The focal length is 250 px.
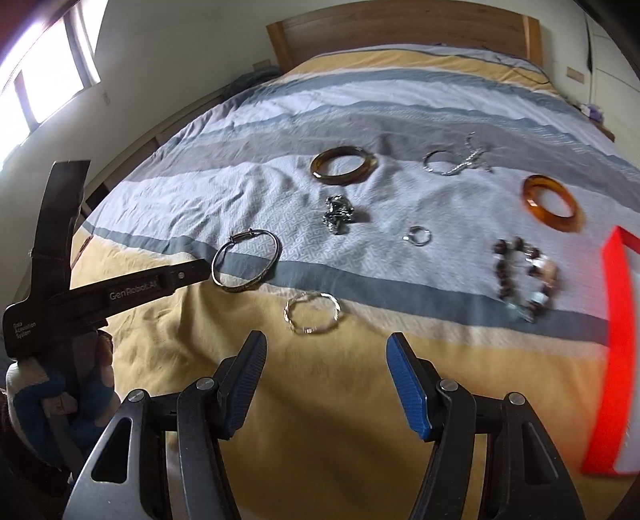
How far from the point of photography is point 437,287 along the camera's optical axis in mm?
159

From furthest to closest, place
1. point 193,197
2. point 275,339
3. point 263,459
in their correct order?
point 193,197, point 275,339, point 263,459

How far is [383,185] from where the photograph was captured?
9.36 inches

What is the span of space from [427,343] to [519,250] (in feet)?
0.371

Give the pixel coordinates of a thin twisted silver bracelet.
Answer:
(315, 329)

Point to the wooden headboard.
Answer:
[400,36]

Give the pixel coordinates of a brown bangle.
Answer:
(340, 180)

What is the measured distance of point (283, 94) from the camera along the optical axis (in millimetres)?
780

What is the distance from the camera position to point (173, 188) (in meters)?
0.388

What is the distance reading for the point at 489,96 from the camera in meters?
0.414

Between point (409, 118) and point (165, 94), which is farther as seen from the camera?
point (165, 94)

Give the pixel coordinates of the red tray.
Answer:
(617, 320)

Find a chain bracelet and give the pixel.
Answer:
[456,161]

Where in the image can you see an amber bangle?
(556, 222)

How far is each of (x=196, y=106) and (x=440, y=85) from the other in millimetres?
1599

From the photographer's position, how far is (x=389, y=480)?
90 millimetres

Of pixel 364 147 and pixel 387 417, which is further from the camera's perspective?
pixel 364 147

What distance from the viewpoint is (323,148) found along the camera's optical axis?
31.3cm

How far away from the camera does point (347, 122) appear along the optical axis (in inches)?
14.20

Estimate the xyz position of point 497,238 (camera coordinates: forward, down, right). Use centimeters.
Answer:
(16.7, -2.8, 14.2)

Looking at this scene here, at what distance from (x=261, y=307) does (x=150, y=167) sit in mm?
727

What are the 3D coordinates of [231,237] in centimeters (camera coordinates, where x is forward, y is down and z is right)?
(23.6, -3.5, -9.5)

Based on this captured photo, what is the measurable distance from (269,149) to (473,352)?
391mm
